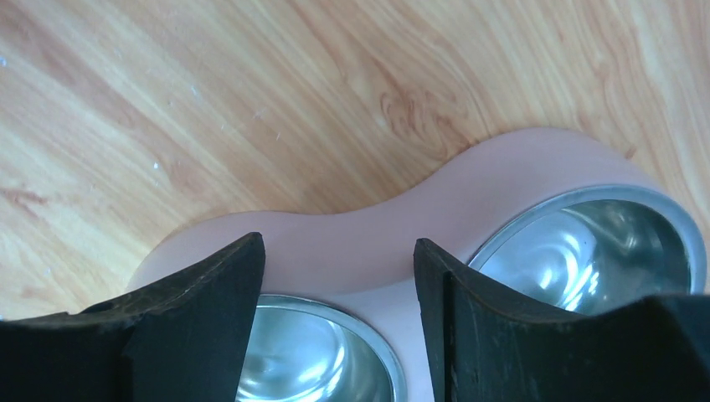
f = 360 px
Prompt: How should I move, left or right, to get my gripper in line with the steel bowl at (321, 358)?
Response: Left

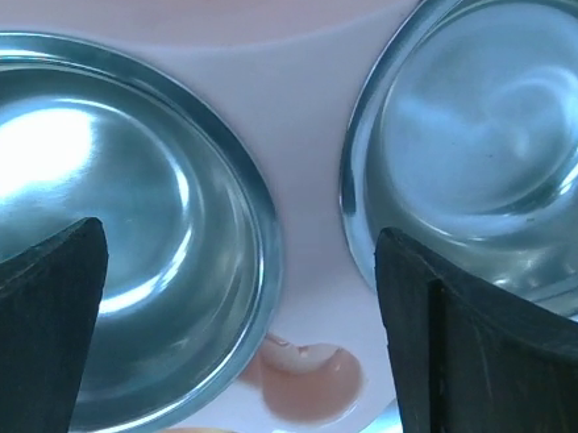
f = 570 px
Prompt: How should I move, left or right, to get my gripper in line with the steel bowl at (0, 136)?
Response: Left

